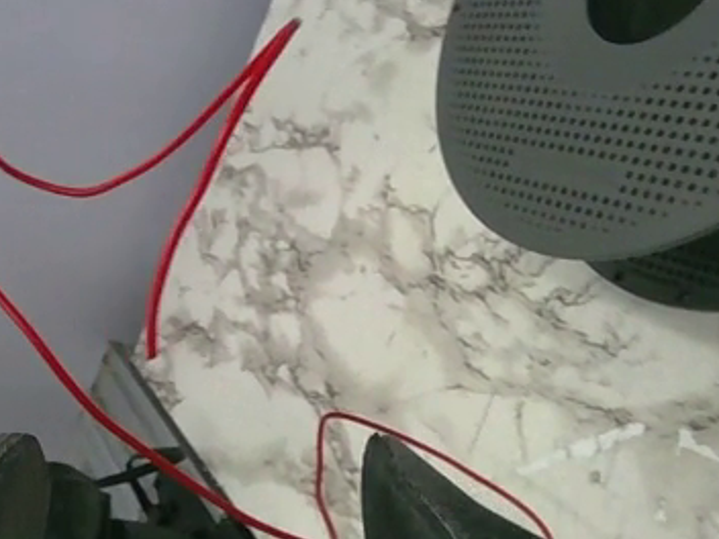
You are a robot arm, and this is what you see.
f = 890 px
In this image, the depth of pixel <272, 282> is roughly 57.6 centimetres.
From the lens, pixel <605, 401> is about 35.0 centimetres away.
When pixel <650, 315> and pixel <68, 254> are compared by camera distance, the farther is pixel <68, 254>.
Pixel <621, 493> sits 33.3 centimetres from the camera.
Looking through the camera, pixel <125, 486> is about 62.3 centimetres away.
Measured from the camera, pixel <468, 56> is 36.9 centimetres away.
